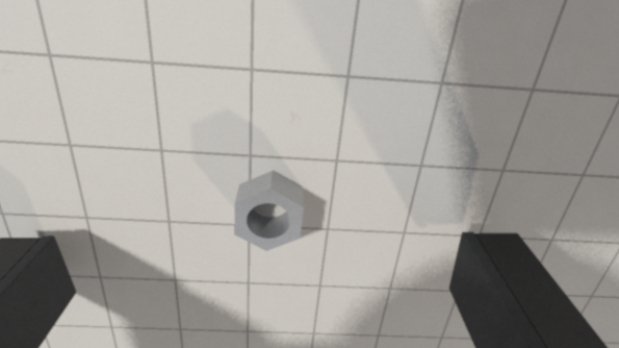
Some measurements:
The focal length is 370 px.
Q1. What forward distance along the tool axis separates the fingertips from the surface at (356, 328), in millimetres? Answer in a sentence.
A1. That'd be 6mm.

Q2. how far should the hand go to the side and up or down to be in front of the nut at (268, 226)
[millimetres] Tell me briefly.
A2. Just 2mm right and 7mm up.

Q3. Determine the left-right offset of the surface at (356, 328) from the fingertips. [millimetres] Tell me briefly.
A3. For the surface at (356, 328): 22mm right.

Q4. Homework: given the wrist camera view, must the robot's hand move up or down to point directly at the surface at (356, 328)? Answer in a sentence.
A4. Head down to aim at the surface at (356, 328).

